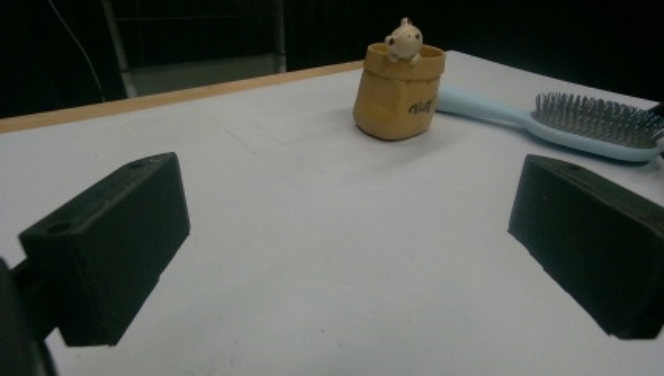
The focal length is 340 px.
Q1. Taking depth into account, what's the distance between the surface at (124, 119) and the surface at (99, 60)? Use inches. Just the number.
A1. 51.7

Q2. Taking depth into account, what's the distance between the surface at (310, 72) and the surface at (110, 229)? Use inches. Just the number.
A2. 19.8

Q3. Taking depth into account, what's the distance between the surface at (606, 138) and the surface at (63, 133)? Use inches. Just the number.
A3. 20.0

